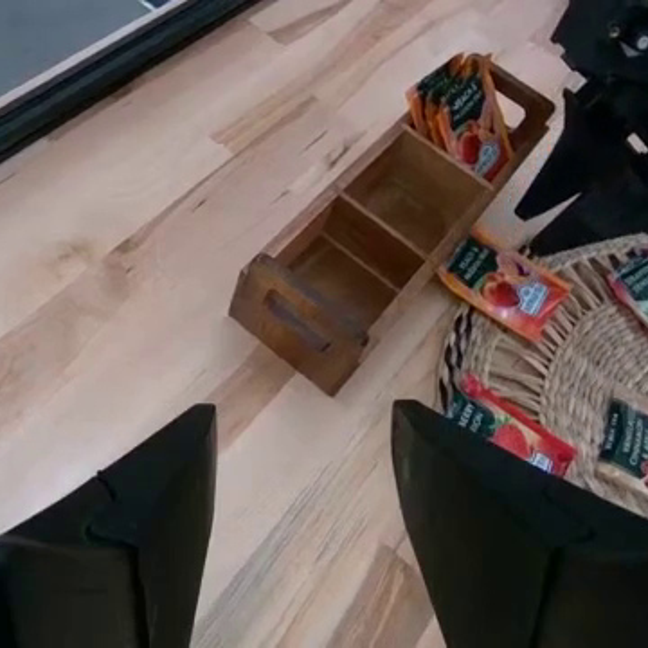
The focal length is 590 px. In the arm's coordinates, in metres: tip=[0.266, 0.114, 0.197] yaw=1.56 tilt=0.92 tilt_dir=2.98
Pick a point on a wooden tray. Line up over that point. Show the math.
Wooden tray: at (369, 243)
Spot straight below the gripper: (198, 589)
Gap right in the picture: about 0.089 m
Gap up in the picture: about 0.186 m
Picture right, in the arm's axes = (cos(yaw), sin(yaw)) = (cos(1.56), sin(1.56)) = (0.011, 1.000)
Picture up, in the arm's axes = (-sin(yaw), cos(yaw)) = (-1.000, 0.011)
Move = gap right * picture right + gap up * picture up = 0.089 * (0.011, 1.000) + 0.186 * (-1.000, 0.011) = (-0.185, 0.091) m
Target = tip + move = (0.266, 0.114) + (-0.185, 0.091) = (0.081, 0.205) m
Distance to move = sqrt((-0.185)^2 + 0.091^2) = 0.206 m
Lined up before the move (within 0.02 m)? 0.206 >= 0.02, so no
